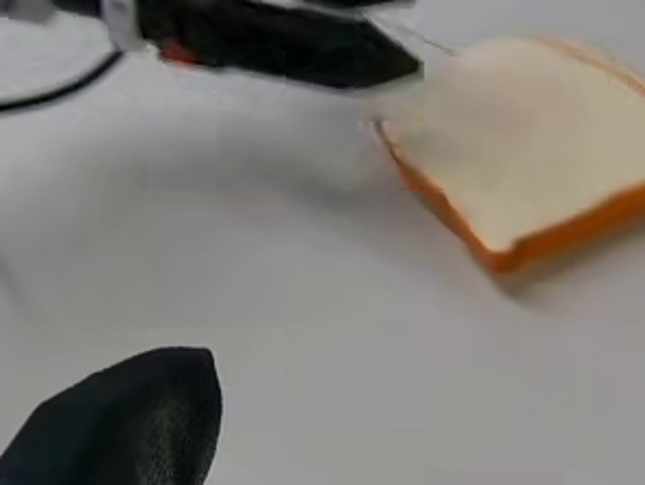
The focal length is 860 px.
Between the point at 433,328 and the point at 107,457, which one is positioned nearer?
the point at 107,457

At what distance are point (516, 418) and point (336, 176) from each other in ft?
0.526

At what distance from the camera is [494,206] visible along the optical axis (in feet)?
1.071

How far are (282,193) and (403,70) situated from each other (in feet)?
0.289

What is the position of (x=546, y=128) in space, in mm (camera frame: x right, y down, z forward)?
(96, -49, 363)

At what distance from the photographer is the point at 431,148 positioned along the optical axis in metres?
0.367

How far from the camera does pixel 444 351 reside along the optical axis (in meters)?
0.286

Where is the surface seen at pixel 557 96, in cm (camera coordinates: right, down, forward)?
(10.6, -6.6, 38.3)

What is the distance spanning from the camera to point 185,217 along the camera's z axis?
376 mm

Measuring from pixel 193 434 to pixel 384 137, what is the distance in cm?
29.7

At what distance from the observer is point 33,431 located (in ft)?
0.255

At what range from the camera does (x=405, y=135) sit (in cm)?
37.9

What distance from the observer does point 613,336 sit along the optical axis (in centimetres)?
27.8

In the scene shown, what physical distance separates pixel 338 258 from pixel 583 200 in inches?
3.81

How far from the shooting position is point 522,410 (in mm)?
258

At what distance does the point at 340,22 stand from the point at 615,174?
121 millimetres

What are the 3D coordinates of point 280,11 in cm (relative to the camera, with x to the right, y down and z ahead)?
(-1.4, -8.1, 31.1)

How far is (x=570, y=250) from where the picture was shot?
318 millimetres

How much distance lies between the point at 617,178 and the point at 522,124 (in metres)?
0.057
